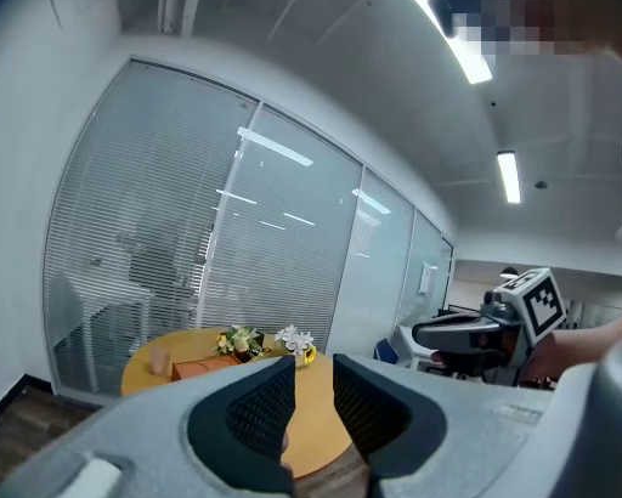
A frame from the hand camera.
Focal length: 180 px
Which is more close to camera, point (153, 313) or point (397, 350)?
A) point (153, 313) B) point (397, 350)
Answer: A
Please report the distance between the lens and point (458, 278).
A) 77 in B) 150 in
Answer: B
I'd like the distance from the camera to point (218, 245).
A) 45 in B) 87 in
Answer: A
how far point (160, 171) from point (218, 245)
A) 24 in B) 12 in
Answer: A
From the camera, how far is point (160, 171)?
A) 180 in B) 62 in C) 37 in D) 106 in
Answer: C
